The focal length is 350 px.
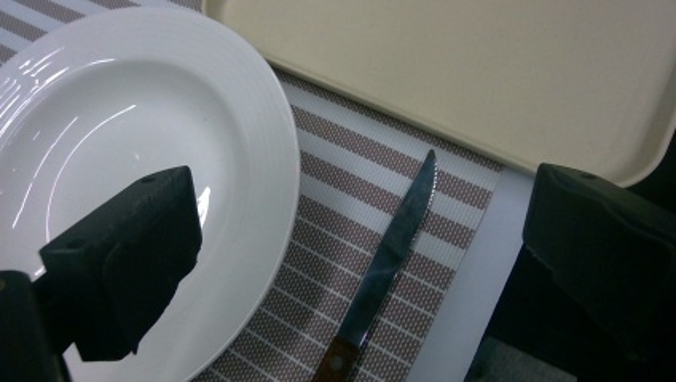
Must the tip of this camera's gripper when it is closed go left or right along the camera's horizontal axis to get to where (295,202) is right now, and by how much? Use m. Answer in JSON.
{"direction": "left", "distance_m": 0.029}

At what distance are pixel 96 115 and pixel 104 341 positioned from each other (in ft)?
0.64

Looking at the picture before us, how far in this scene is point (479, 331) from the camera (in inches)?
6.53

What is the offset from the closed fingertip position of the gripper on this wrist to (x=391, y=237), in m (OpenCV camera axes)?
(0.017, 0.018, 0.064)

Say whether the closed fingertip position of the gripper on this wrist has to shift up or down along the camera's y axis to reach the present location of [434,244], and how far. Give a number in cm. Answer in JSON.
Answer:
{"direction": "down", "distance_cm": 2.1}

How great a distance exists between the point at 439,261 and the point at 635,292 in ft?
0.37

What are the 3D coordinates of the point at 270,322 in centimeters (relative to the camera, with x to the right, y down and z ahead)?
(-3.4, 6.8, 17.8)

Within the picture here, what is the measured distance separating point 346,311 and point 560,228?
119 millimetres

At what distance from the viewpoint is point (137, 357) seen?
0.17m

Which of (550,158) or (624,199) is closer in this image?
(624,199)

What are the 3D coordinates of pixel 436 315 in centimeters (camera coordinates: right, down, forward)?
(4.9, 6.2, 16.9)

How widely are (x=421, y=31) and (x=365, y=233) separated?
0.410ft

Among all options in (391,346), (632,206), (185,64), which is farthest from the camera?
(185,64)

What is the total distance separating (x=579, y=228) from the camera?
73 mm

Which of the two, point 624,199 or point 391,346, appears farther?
point 391,346

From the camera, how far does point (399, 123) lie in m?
0.20

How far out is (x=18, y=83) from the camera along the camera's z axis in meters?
0.20

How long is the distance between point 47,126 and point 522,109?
27.6 centimetres

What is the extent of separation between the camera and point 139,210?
69 millimetres

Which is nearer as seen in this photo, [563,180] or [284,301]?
[563,180]

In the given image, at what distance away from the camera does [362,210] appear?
18.6cm

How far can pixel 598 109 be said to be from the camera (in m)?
0.18

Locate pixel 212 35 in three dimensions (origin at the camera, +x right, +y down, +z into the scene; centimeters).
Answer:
(-6.7, -8.4, 18.5)

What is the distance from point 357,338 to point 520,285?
82mm

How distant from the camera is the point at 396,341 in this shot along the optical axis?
16.9cm

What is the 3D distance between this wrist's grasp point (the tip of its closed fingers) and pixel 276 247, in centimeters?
6.0

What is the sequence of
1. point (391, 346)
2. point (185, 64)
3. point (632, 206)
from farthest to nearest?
1. point (185, 64)
2. point (391, 346)
3. point (632, 206)
